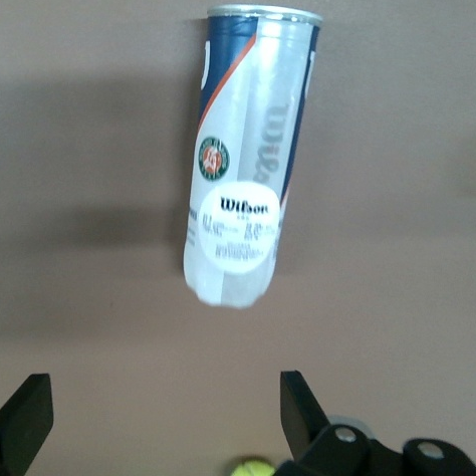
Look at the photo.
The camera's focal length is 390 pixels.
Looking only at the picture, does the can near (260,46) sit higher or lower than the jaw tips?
Higher.
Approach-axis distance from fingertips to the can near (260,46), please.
0.090 m.
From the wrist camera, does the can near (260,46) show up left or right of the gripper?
Right.
